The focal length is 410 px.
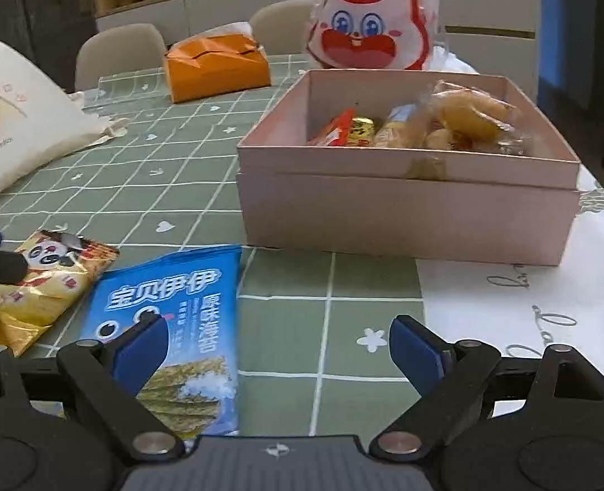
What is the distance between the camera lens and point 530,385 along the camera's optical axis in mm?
82

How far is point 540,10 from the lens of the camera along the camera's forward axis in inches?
43.65

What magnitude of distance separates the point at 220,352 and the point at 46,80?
0.474m

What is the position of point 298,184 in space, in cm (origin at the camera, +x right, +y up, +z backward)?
(-0.2, 3.5, -23.3)

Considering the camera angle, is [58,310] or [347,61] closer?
[58,310]

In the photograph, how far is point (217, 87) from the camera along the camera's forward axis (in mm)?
587

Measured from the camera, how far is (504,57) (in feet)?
4.073

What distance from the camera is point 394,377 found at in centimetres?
17.7

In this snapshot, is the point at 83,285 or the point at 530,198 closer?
the point at 530,198

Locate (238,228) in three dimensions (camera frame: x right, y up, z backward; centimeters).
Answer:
(-4.4, 1.2, -28.8)

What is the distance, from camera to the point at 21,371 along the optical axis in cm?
7.4

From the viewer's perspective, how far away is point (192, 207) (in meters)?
0.317

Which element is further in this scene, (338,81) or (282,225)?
(338,81)

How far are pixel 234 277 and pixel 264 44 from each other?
109.4 cm

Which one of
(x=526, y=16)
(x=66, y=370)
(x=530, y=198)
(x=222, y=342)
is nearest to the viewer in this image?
(x=66, y=370)

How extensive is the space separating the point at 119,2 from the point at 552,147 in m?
1.885

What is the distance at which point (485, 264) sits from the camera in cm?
23.2

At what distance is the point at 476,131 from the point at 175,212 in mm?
245

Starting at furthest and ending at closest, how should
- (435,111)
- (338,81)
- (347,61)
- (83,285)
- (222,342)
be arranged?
(347,61), (338,81), (435,111), (83,285), (222,342)

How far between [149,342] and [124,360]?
0.015 metres

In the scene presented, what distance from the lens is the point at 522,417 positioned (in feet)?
0.197

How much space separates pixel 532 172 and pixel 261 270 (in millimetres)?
165

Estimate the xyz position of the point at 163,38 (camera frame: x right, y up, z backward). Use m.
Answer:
(-0.534, 0.804, -1.418)
